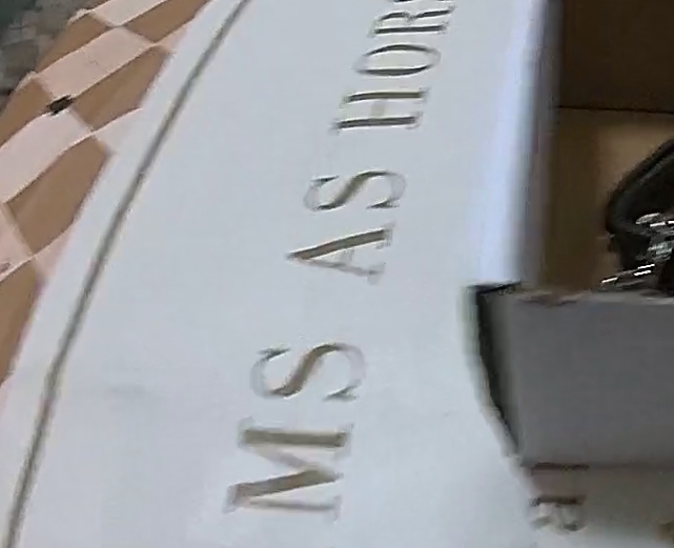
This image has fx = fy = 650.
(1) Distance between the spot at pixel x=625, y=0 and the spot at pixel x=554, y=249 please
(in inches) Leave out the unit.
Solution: 2.9
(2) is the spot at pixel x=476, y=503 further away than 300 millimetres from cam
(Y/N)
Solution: N
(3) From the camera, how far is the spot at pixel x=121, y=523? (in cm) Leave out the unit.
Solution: 15.5
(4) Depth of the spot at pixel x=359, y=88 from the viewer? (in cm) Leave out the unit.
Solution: 22.4
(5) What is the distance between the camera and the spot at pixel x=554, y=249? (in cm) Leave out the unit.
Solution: 15.9
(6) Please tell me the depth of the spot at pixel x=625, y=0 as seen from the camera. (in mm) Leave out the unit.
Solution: 154
